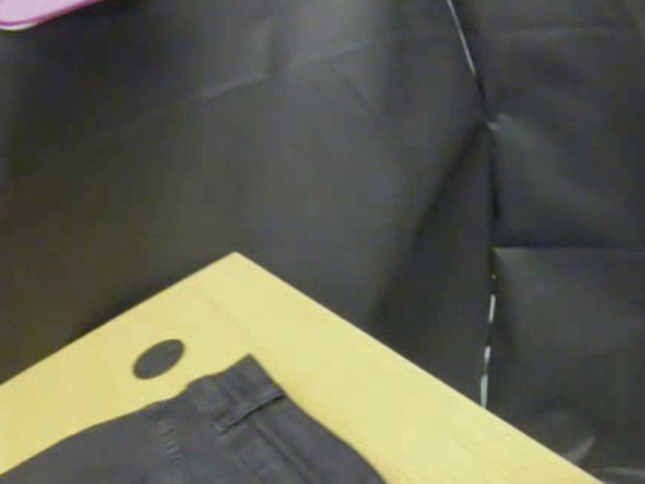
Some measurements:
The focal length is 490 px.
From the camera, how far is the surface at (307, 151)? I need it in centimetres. 53.1 centimetres
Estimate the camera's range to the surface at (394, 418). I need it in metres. 0.217 metres
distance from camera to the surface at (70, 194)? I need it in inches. 16.7 inches
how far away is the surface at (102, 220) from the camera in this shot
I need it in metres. 0.449 metres
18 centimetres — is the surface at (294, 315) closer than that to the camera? no
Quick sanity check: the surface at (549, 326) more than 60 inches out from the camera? no
